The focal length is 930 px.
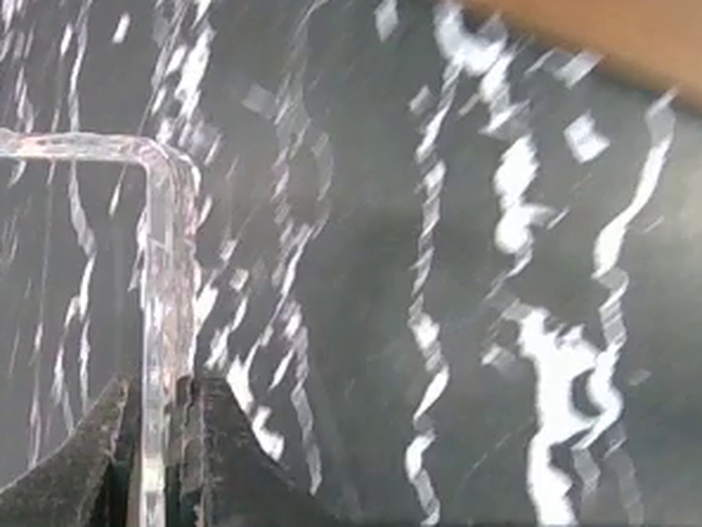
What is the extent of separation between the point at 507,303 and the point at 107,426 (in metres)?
0.169

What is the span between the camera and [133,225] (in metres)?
0.320

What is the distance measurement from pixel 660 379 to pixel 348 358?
8.7 cm

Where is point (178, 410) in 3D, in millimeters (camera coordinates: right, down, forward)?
(-24, 20, 125)

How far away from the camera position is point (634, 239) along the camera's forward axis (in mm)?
249

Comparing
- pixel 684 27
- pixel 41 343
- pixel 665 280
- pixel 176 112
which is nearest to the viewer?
pixel 684 27

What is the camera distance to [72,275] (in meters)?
0.333

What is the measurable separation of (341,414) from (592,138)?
0.349 ft

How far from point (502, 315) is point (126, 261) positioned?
13.5 centimetres

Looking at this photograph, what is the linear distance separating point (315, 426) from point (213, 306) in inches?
2.08

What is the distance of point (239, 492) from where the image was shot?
92 millimetres

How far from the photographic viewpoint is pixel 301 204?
0.291 metres

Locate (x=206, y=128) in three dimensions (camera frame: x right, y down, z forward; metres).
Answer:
(-0.048, -0.045, 0.307)

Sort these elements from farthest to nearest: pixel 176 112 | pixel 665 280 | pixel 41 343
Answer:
pixel 41 343, pixel 176 112, pixel 665 280

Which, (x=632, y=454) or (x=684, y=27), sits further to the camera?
(x=632, y=454)

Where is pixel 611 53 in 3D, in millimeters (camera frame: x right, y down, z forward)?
(59, -48, 226)

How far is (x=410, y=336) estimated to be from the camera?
0.902 feet

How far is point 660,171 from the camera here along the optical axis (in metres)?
0.246

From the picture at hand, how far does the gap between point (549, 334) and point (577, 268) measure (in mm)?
19

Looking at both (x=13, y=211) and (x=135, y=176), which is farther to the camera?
(x=13, y=211)

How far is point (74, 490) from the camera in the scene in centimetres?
8.9

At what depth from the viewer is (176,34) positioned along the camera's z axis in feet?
1.029

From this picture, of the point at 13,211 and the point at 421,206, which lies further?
the point at 13,211
